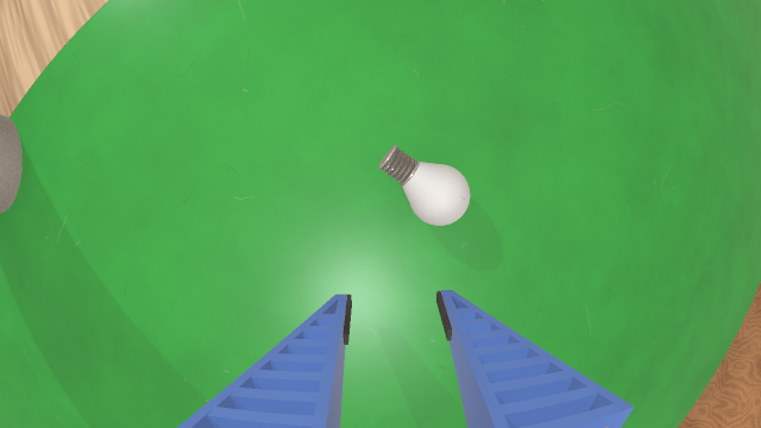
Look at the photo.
To line up on the bulb @ [428, 187], the camera view shows the gripper should go up.
Measured against pixel [295, 237] and pixel [268, 115], the gripper tips sit closer to pixel [295, 237].
The bulb @ [428, 187] lies at roughly 5.1 inches from the camera.
